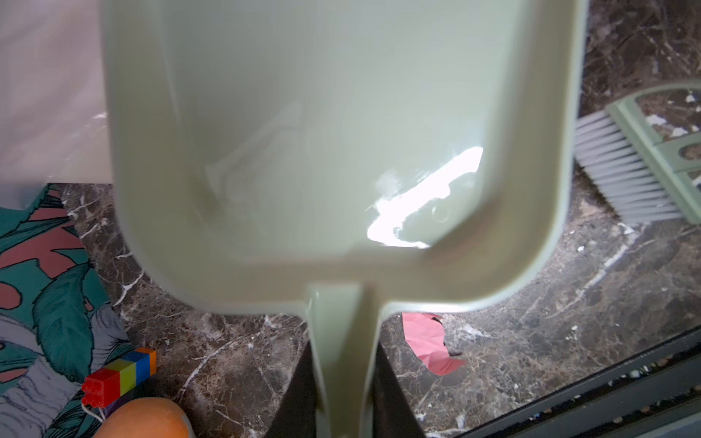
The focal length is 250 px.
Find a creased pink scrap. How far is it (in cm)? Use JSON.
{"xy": [424, 333], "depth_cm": 26.6}
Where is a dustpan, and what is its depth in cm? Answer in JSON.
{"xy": [341, 154], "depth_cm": 7.0}
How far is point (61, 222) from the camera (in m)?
0.447
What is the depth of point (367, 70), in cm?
6.5
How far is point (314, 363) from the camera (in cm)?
7.5
